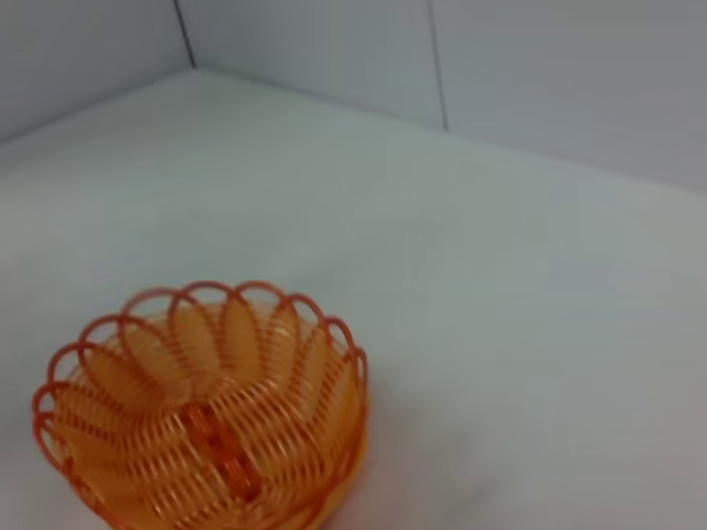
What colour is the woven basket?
Orange.

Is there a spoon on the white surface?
No, there isn't.

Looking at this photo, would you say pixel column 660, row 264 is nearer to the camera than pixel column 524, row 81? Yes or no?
Yes.

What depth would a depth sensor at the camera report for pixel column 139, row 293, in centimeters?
56.1 cm.

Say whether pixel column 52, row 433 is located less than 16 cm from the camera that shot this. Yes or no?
No.

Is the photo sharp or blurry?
Somewhat blurry.

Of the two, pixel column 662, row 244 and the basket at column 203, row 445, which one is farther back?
Pixel column 662, row 244.

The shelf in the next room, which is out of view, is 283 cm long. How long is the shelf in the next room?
The shelf in the next room is 283 cm long.

